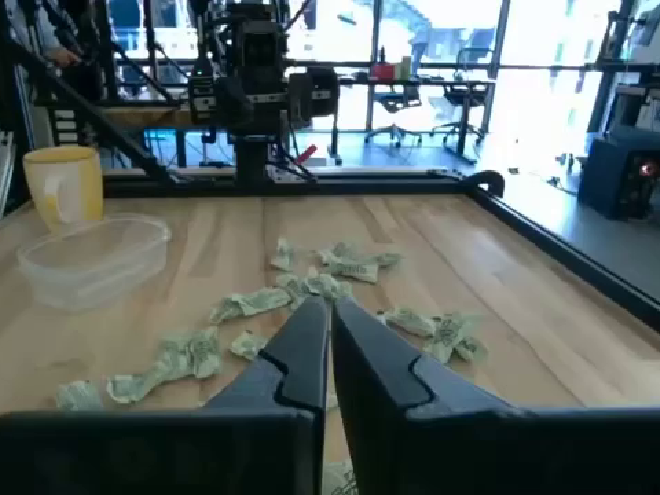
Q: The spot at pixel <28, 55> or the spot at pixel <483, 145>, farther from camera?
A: The spot at pixel <483, 145>.
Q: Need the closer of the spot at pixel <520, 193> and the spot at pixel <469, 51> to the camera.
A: The spot at pixel <520, 193>.
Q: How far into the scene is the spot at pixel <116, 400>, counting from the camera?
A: 0.30 meters.
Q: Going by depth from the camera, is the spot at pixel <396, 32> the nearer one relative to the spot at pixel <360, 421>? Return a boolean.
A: False
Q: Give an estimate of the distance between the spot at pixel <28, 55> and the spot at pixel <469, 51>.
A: 4.35 meters.
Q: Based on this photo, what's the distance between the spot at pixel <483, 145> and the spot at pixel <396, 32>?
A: 1.40 meters.
